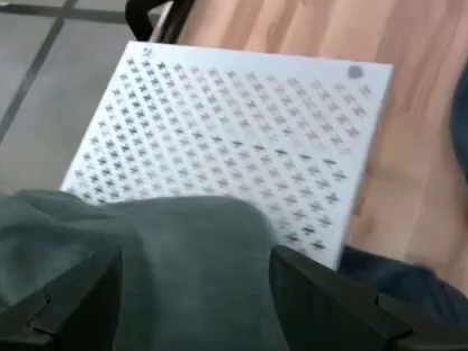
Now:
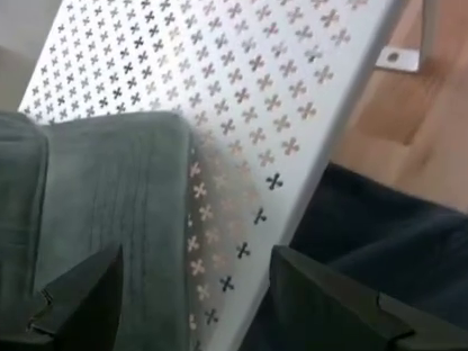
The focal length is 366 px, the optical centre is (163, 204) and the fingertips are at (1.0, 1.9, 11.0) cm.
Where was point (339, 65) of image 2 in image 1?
[348, 170]
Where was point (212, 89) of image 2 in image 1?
[256, 181]
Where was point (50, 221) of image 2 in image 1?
[166, 284]
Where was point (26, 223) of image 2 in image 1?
[140, 286]
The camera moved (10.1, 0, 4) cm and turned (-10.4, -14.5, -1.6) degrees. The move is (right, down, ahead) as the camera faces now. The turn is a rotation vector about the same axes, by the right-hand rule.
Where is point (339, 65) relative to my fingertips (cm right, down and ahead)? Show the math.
Same point in image 1: (348, 170)
Lens distortion: small
With the camera's turn undone = (348, 170) rotated by (10.4, 14.5, 1.6) degrees = (498, 95)
Shift in x = 498 - 339 = 159 px
Pixels from centre = 498 - 163 = 335 px
Depth = (focal length * move right - pixels from centre * move ahead) / shift = (366 * 10.1 - 335 * 4) / 159 = (3696.6 - 1340) / 159 = 2356.6 / 159 = 14.8 cm
Right of the camera = (x - centre x) * depth / focal length = (339 - 163) * 14.8 / 366 = 7.1 cm
Down from the camera = (y - centre y) * depth / focal length = (65 - 204) * 14.8 / 366 = -5.6 cm
Offset = (right, down, depth) - fingertips = (7.1, -5.6, 14.8) - (1.0, 1.9, 11.0) = (6.1, -7.5, 3.8) cm
Would closing now pinch that exact spot? no
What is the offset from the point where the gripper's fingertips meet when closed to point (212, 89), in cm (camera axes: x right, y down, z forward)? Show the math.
Same point in image 1: (256, 181)
Lens distortion: small
With the camera's turn undone = (256, 181) rotated by (10.4, 14.5, 1.6) degrees = (371, 111)
Shift in x = 371 - 212 = 159 px
Pixels from centre = 371 - 163 = 208 px
Depth = (focal length * move right - pixels from centre * move ahead) / shift = (366 * 10.1 - 208 * 4) / 159 = (3696.6 - 832) / 159 = 2864.6 / 159 = 18.0 cm
Right of the camera = (x - centre x) * depth / focal length = (212 - 163) * 18.0 / 366 = 2.4 cm
Down from the camera = (y - centre y) * depth / focal length = (89 - 204) * 18.0 / 366 = -5.7 cm
Offset = (right, down, depth) - fingertips = (2.4, -5.7, 18.0) - (1.0, 1.9, 11.0) = (1.4, -7.6, 7.0) cm
Would closing now pinch that exact spot? no
